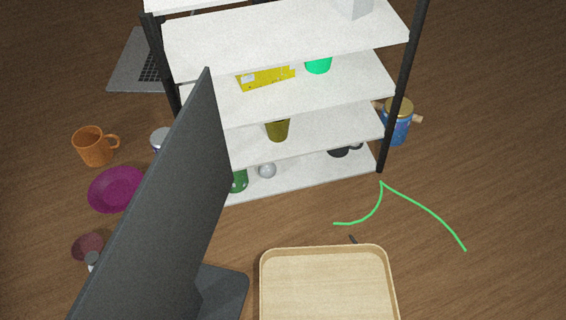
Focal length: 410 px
Could you tell me how far apart the ball seen at 267,171 and the bowl seen at 85,245 really are? Answer: around 493 mm
What is the distance between the camera and the bowl seen at 85,245? Answer: around 1028 mm
Depth of the ball seen at 267,171 from the viewer? Answer: around 1090 mm
Estimate the distance between the camera and the plate seen at 113,189. Answer: around 1127 mm
Along the viewing direction, how far away is the point at 278,263? Answer: around 984 mm
